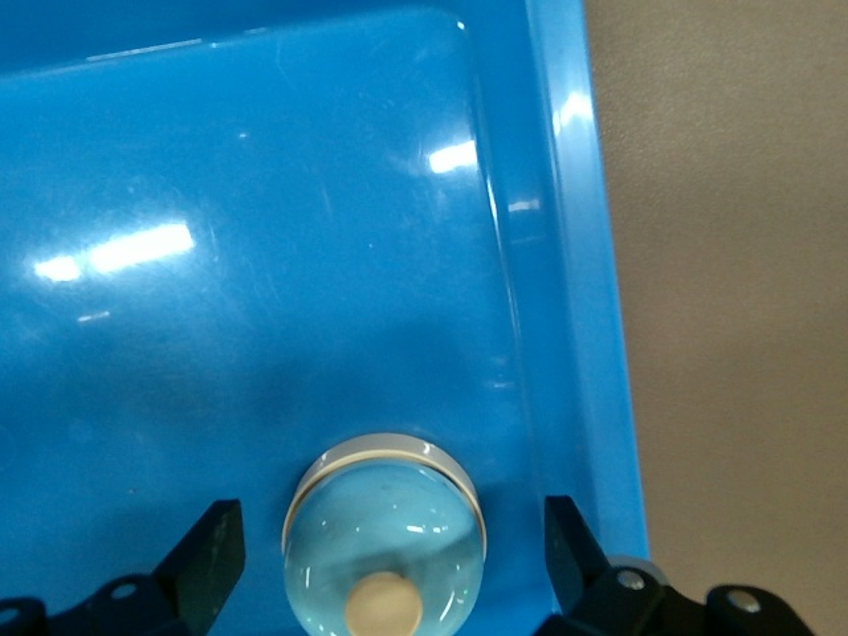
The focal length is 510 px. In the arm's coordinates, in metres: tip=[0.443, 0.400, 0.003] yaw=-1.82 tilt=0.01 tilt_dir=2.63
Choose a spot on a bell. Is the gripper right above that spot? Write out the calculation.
Bell: pixel (386, 524)
Going straight down, the gripper lands at: (393, 506)
Error right in the picture: about -0.001 m
Error up in the picture: about 0.007 m (measured in the arm's xy plane; from this camera angle, the point appears below the landing spot)
Picture right, in the arm's axes = (cos(yaw), sin(yaw)) = (cos(-1.82), sin(-1.82)) = (-0.247, -0.969)
Picture up, in the arm's axes = (-sin(yaw), cos(yaw)) = (0.969, -0.247)
Move = error right * picture right + error up * picture up = -0.001 * (-0.247, -0.969) + 0.007 * (0.969, -0.247) = (0.007, -0.001) m
New position = tip + move = (0.443, 0.400) + (0.007, -0.001) = (0.450, 0.399) m
Distance to move = sqrt(0.007^2 + (-0.001)^2) = 0.007 m
Lined up (within 0.02 m)? 0.007 < 0.02, so yes
